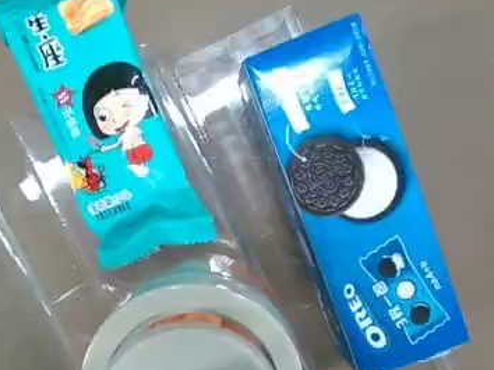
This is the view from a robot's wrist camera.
As the crow flies, the teal snack packet at <63, 24> to the blue cookie box at <370, 310> is 7.6 in.
At full length, the blue cookie box measures close to 6.8 in.
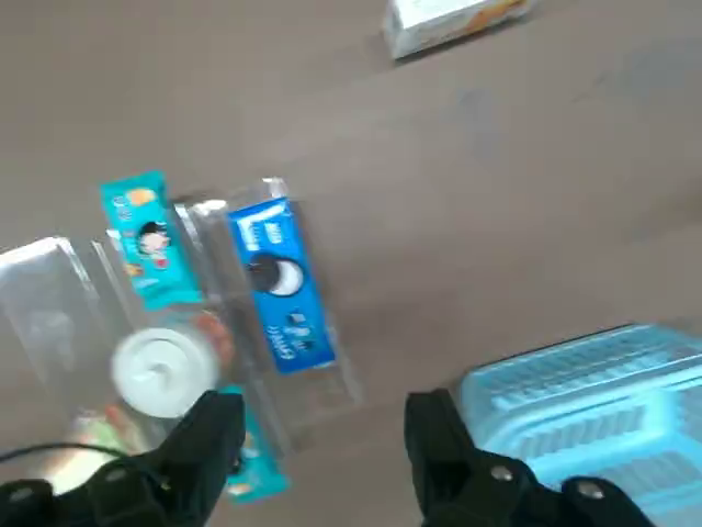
As the crow flies, the teal snack packet at <135, 202> to the lid at <165, 367> is 5.8 in.
At full length, the teal snack packet at <135, 202> measures close to 4.6 in.
